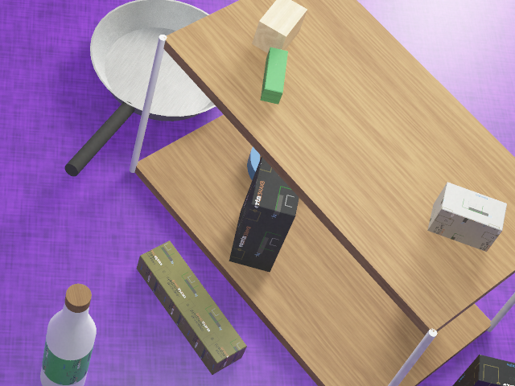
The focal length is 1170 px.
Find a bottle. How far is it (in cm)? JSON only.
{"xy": [69, 341], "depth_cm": 142.1}
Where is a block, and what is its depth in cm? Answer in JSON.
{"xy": [273, 75], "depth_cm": 148.8}
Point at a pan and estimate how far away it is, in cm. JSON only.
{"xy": [131, 67], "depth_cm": 186.9}
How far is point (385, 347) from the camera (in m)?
1.672
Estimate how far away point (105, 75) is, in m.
1.843
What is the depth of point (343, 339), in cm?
166.4
